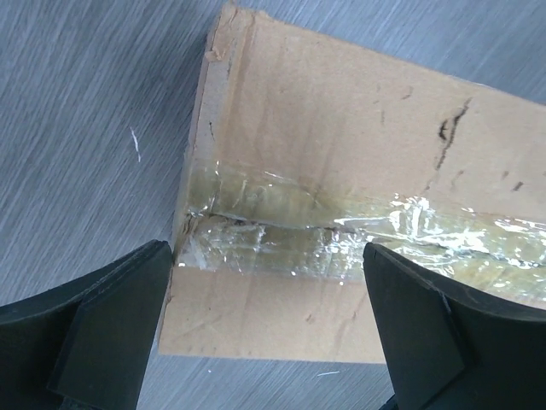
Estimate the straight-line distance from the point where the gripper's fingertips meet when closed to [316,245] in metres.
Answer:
0.03

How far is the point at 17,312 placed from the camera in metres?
0.07

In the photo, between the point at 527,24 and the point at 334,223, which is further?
the point at 527,24

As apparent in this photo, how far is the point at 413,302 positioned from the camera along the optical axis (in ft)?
0.32

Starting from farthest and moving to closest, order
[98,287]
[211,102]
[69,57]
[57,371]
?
[69,57] > [211,102] > [98,287] > [57,371]

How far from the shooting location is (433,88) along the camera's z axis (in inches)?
5.56

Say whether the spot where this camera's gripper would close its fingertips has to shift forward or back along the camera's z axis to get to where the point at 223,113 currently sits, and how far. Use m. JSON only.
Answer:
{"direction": "back", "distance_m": 0.023}

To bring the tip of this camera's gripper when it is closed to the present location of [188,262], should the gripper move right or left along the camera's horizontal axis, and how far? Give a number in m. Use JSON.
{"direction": "left", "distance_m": 0.035}

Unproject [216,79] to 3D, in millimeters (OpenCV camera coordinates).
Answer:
(-21, -46, 120)

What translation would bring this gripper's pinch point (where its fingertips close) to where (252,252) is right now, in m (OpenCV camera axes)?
(-0.006, 0.003, 0.007)

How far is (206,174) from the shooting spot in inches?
5.36

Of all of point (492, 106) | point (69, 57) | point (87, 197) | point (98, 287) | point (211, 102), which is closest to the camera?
point (98, 287)

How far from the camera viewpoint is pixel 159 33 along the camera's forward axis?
202mm

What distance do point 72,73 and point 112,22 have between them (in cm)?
3.9

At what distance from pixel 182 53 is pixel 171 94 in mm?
26

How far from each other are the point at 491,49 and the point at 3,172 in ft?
1.16

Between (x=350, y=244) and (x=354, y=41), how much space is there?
146 millimetres

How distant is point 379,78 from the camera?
0.14m

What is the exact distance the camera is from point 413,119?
0.476ft

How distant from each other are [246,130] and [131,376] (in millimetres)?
95

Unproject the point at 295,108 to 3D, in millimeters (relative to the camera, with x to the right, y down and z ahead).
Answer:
(9, -39, 133)

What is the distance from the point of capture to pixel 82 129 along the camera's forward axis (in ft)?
0.70

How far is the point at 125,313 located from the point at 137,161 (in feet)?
0.49

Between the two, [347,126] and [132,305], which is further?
[347,126]

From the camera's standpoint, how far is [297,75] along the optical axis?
12.7 cm

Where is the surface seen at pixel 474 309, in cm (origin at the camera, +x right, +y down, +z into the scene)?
(4.4, 2.3, 7.3)
